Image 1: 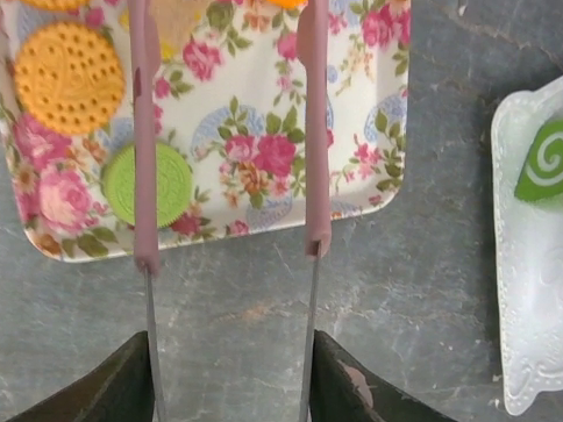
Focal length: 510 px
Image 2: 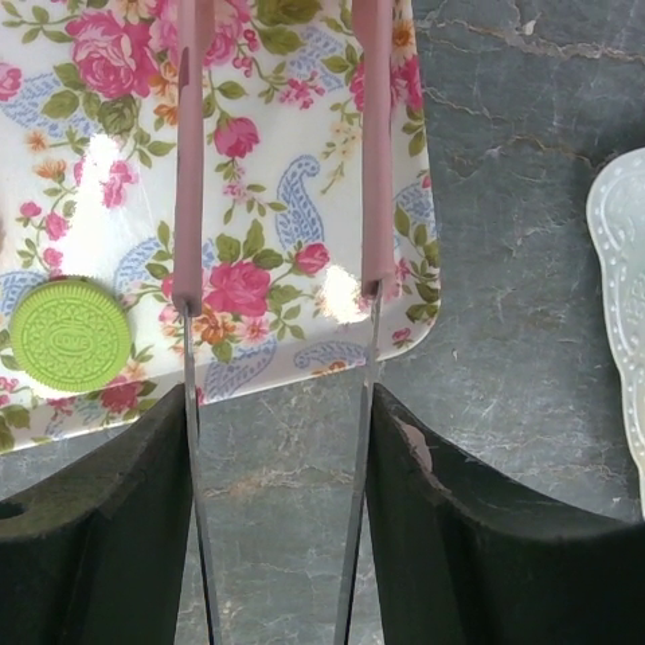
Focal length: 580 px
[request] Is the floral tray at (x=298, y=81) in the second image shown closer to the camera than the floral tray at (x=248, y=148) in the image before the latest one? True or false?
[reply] True
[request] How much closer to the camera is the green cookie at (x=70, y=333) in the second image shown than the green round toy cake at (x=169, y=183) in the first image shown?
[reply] 1.6 in
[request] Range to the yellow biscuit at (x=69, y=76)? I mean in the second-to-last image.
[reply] 8.8 in
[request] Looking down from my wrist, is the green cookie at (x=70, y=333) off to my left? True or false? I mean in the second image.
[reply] True
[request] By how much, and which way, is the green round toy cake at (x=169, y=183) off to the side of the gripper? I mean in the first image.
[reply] 1.3 in to the left
